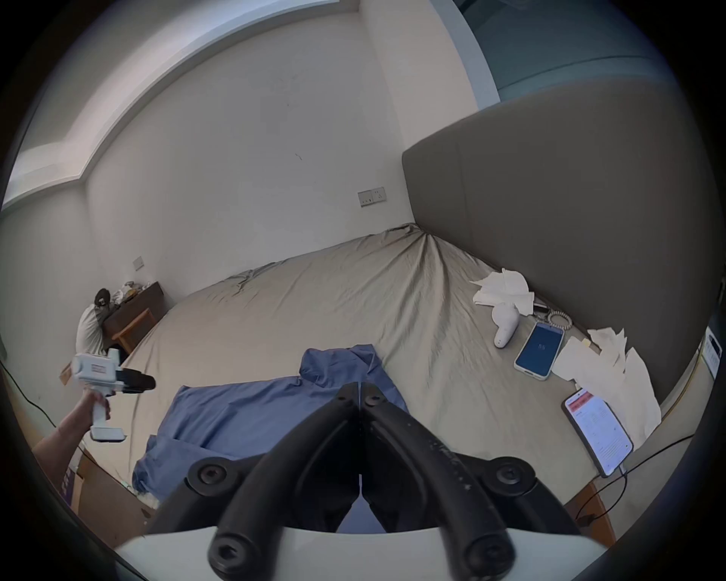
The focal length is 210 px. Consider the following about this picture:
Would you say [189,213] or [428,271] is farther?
[189,213]

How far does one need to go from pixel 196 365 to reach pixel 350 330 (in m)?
0.549

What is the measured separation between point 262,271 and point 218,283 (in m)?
0.467

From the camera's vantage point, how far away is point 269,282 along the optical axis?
1084 mm

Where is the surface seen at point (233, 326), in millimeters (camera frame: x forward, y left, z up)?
(739, 510, -139)

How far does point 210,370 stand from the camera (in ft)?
1.701

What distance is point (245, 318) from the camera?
77.5 cm

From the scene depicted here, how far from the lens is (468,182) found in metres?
0.584

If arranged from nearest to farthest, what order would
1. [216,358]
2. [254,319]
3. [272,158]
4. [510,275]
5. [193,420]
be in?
[193,420] < [510,275] < [216,358] < [254,319] < [272,158]

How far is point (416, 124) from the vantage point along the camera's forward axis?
35.79 inches

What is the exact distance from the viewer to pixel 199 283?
1447 millimetres

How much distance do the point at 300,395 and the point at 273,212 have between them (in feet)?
4.159

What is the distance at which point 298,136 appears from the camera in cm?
110.4

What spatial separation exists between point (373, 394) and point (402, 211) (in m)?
1.436

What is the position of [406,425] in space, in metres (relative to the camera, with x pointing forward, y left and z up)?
(0.066, -0.015, -0.048)

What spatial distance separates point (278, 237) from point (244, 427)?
4.203 feet

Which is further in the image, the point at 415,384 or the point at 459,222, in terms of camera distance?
the point at 459,222

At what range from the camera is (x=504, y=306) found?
414 mm

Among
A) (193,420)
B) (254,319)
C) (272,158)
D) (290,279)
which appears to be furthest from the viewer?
(272,158)

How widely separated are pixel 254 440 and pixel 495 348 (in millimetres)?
494

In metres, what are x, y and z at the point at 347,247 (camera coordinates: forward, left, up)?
(1.290, 0.095, 0.264)

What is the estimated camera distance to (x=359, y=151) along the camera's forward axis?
1186 mm

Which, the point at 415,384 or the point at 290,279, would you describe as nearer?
the point at 415,384
